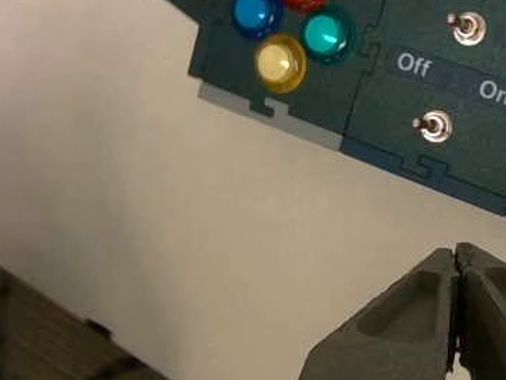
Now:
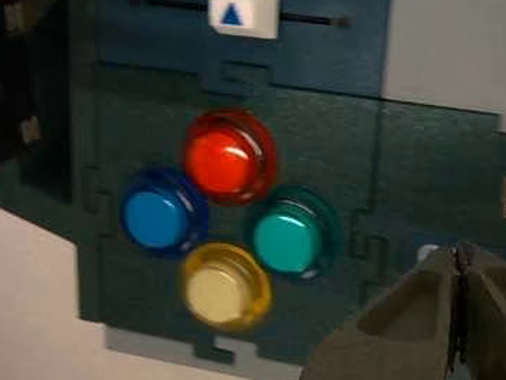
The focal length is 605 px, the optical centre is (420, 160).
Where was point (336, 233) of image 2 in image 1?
[353, 37]
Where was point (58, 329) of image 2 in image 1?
[159, 117]
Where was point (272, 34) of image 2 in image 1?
out of view
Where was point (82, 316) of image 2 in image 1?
[190, 73]
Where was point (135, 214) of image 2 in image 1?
[240, 7]
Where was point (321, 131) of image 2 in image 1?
out of view
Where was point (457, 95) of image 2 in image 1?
out of view
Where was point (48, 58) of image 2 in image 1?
out of view
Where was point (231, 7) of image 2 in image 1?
out of view
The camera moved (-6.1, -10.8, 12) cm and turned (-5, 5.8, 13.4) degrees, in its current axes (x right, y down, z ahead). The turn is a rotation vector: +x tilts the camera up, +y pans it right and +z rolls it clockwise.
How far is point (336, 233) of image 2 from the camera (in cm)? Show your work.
Same point in image 1: (353, 37)
Lens distortion: small
With the camera's turn undone = (353, 37) rotated by (5, -5.8, -13.4) degrees = (254, 6)
Parallax in y = 6 - 233 = -227 px
Pixels from centre = 6 - 160 = -154 px
Depth = (focal length * move down - pixels from centre * move ahead) / parallax = (605 * (-10.8) - (-154) * 12) / (-227) = (-6534 - (-1848)) / (-227) = -4686 / (-227) = 20.6 cm
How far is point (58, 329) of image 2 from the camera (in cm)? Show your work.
Same point in image 1: (159, 117)
Lens distortion: small
With the camera's turn undone = (159, 117) rotated by (5, -5.8, -13.4) degrees = (72, 133)
Parallax in y = 133 - 329 = -196 px
Pixels from centre = 133 - 160 = -27 px
Depth = (focal length * move down - pixels from centre * move ahead) / parallax = (605 * (-10.8) - (-27) * 12) / (-196) = (-6534 - (-324)) / (-196) = -6210 / (-196) = 31.7 cm
